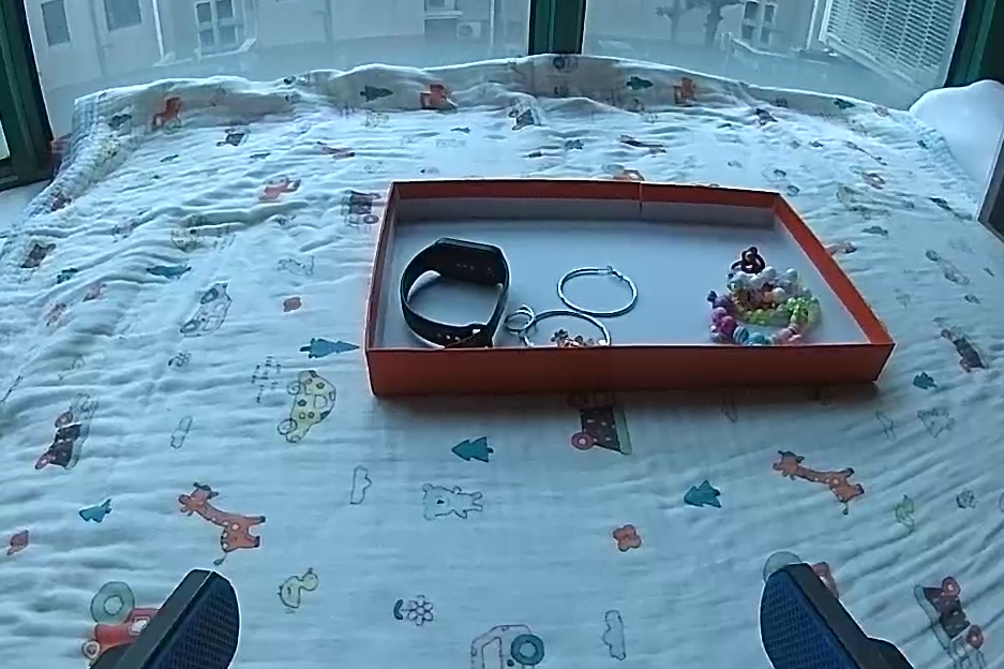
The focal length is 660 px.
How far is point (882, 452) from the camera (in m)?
0.31
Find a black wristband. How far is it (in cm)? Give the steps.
Location: (455, 259)
Opposite edges: (400, 284), (505, 302)
Span in pixels = √((505 − 400)² + (302 − 284)²) = 107 px
Physical span ≈ 6.7 cm
Distance = focal length × physical span ÷ span in pixels = 660 × 6.7 ÷ 107 = 41.3 cm
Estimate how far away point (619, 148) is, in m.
0.57
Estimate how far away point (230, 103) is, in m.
0.58
